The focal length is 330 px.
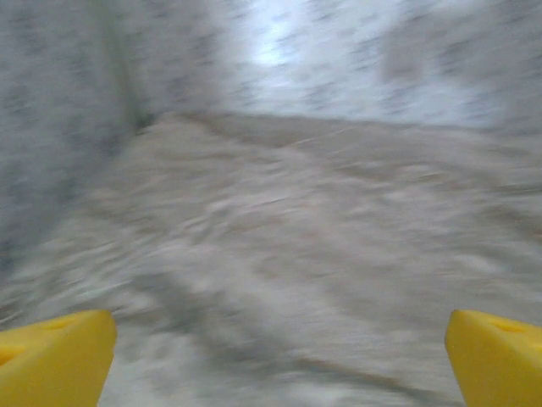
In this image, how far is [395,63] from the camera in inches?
18.19

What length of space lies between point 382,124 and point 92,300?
44.4 cm

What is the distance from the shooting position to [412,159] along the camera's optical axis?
0.438m

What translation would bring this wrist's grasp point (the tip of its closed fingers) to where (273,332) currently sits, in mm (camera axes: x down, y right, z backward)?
(69, -2, -175)

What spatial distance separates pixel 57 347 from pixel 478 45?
0.533 meters

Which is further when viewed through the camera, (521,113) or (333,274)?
(521,113)

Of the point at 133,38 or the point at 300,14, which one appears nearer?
the point at 300,14

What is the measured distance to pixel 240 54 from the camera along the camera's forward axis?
49.2 centimetres

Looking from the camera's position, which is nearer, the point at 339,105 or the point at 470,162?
the point at 470,162

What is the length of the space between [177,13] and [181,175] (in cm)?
23.9

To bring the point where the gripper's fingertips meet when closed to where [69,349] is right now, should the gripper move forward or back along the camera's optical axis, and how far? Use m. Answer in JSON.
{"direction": "back", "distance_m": 0.018}

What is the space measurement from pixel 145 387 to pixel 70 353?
19.7cm

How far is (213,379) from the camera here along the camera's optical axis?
0.794 feet

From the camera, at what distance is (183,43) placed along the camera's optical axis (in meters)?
0.496

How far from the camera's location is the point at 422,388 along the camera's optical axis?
23.3 cm

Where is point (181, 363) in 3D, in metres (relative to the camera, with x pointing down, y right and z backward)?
(0.121, -0.071, -0.251)

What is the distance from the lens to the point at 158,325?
275 mm

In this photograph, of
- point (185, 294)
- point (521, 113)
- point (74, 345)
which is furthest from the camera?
point (521, 113)

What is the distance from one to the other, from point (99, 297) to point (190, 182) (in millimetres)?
171

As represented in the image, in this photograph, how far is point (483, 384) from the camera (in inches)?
3.06

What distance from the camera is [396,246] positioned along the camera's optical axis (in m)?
0.330

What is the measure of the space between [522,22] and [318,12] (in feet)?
0.822

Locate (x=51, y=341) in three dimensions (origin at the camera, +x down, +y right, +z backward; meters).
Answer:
(0.030, -0.048, -0.071)

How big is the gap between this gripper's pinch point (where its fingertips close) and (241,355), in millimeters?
183

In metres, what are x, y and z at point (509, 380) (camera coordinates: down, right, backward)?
(0.037, 0.049, -0.069)

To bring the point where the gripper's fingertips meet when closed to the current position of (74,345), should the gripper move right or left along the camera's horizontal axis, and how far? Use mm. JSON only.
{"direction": "left", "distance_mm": 48}

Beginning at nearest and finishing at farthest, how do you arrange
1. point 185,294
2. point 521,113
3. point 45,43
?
point 185,294 → point 45,43 → point 521,113
